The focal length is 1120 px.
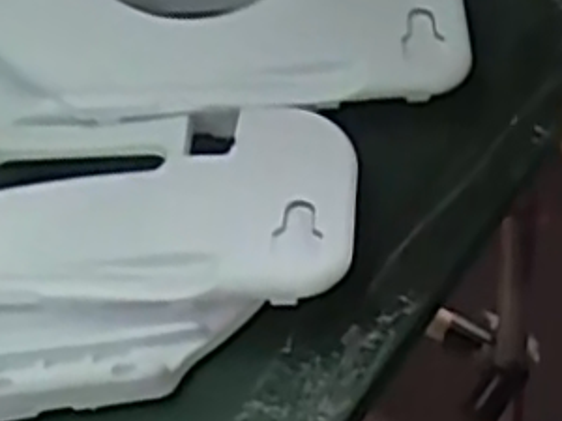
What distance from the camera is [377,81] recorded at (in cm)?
60.1

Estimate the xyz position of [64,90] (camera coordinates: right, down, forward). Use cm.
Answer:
(-11.8, -6.6, 62.2)

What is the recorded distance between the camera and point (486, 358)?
1043mm

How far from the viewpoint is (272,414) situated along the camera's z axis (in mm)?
528

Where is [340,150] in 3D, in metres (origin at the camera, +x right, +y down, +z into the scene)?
(0.031, -0.031, 0.584)

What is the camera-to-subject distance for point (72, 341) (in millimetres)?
534

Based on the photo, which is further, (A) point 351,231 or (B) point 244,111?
(B) point 244,111

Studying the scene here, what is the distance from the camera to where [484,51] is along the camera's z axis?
2.124 feet

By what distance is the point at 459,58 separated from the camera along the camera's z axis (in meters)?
0.62

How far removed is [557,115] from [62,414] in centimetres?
30.5

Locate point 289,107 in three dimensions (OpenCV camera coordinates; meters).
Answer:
(0.005, -0.056, 0.608)

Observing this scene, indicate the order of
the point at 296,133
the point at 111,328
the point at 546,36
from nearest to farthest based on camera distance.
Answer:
the point at 111,328 → the point at 296,133 → the point at 546,36

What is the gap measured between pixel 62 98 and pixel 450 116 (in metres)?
0.21

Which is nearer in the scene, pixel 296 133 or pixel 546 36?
pixel 296 133

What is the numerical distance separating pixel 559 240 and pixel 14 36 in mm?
466

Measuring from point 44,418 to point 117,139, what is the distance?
0.512ft

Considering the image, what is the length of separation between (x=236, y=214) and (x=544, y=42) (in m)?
0.23

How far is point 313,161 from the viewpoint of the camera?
57.5cm

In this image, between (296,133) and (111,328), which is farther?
(296,133)

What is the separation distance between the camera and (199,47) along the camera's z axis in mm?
620

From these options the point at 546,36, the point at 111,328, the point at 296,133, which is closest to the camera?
the point at 111,328

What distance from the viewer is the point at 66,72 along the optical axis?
626 millimetres

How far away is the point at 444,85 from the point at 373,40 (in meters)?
0.05
